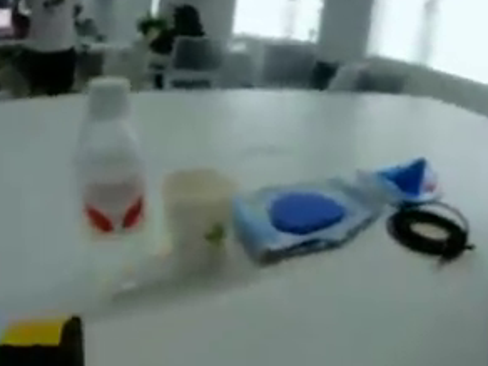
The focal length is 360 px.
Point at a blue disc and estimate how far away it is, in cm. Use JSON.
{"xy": [296, 213], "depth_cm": 43.9}
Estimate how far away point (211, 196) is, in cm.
31.1
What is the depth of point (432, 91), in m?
2.651
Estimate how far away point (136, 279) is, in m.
0.291
